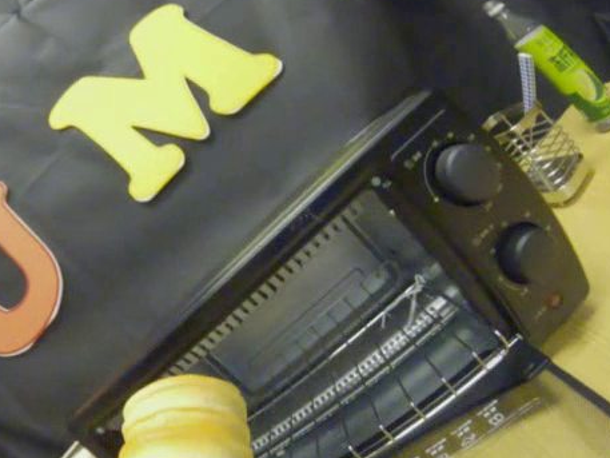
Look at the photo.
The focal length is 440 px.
Question: What's the z-distance of the surface at (x=349, y=446) from the camera?
Answer: 0.256m

Question: which one closer to camera, the black toaster oven @ (x=391, y=285) or the surface at (x=405, y=34)?
Answer: the black toaster oven @ (x=391, y=285)

Question: Which has the larger depth value, the surface at (x=494, y=397) or the surface at (x=329, y=369)?
Answer: the surface at (x=329, y=369)

Question: I'm wondering how far the black toaster oven @ (x=391, y=285) is from the surface at (x=106, y=287).
Answer: 0.463m

Question: camera to the surface at (x=106, y=287) distance pls
Answer: 0.645m

Question: If I'm looking through this camera, how far away is the surface at (x=98, y=154)?
Answer: 0.685m

Question: Depth to the surface at (x=118, y=84), please.
Answer: 0.702m

